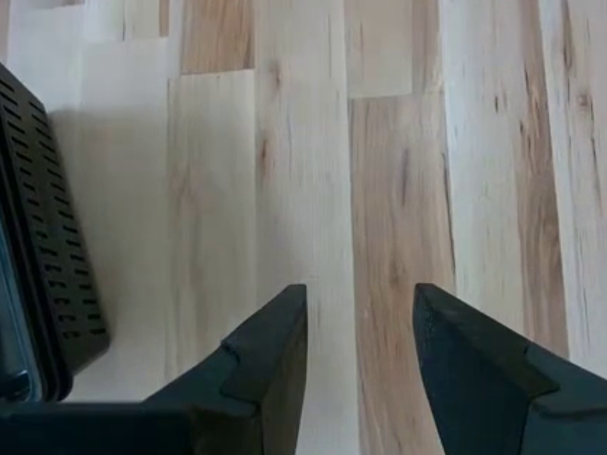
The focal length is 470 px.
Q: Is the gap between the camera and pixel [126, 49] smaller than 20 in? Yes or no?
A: yes
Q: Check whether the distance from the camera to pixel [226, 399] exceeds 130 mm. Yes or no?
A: no
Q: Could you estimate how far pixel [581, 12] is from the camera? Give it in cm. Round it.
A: About 20 cm.
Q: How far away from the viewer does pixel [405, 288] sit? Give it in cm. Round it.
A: I'd say 20 cm.
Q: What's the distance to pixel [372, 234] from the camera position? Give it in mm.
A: The camera is 203 mm from pixel [372, 234].
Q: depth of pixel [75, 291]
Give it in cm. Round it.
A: Looks like 20 cm.
